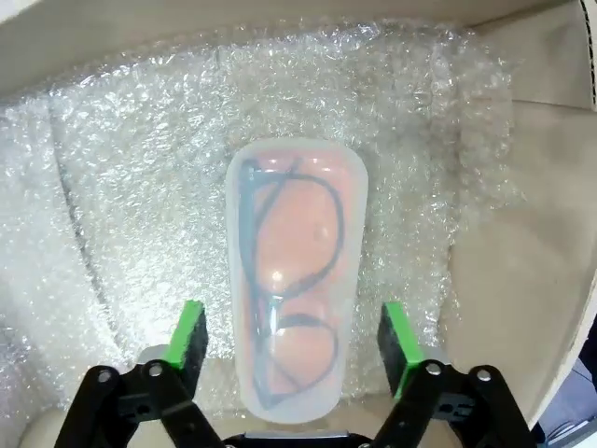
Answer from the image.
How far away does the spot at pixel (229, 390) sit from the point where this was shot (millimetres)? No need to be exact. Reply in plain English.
About 213 mm from the camera.
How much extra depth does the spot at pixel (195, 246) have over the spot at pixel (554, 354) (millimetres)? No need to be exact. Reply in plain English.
That's about 71 mm.
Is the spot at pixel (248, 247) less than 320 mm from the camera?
yep
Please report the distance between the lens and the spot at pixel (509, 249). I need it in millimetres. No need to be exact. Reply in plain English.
132 mm or so.
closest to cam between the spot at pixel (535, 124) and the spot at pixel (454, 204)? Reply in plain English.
The spot at pixel (535, 124) is nearer the lens.
